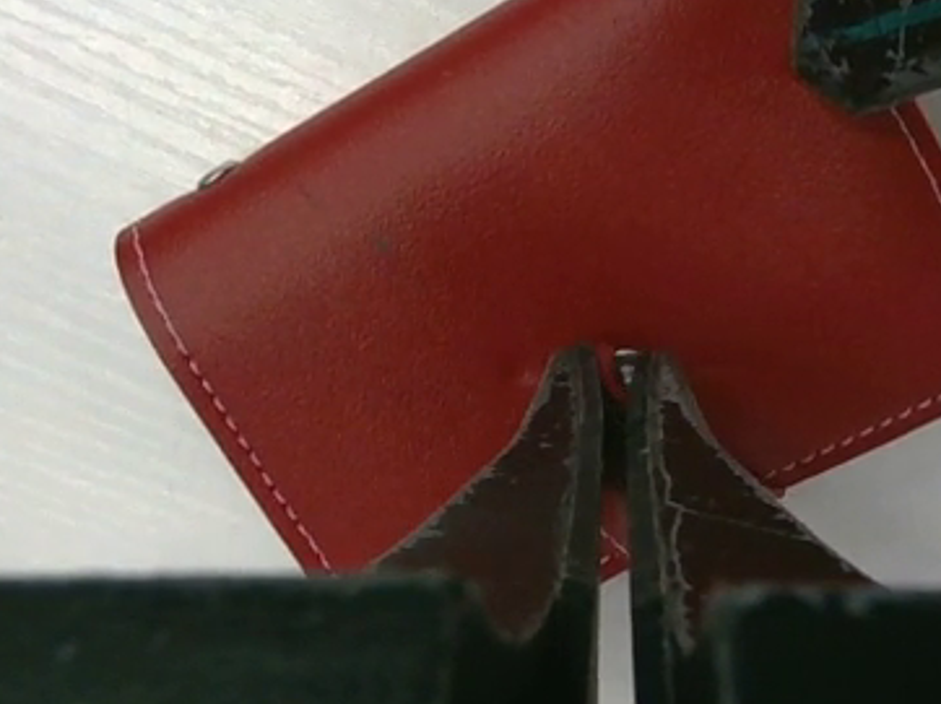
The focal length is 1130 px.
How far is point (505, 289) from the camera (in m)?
0.146
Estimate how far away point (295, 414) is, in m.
0.147
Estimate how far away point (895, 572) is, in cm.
18.1
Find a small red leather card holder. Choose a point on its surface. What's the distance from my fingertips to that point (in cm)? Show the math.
Where the fingertips would meet: pixel (619, 372), depth ≈ 15.0 cm
Small red leather card holder: pixel (586, 183), depth ≈ 14.5 cm
Ahead = object depth - fingertip depth = 14.5 - 15.0 = -0.5 cm
Right of the fingertips ≈ -0.4 cm
Down from the fingertips ≈ -2.5 cm
Straight-line distance = √(ahead² + right² + down²) = √((-0.5)² + (-0.4)² + (-2.5)²) = 2.6 cm
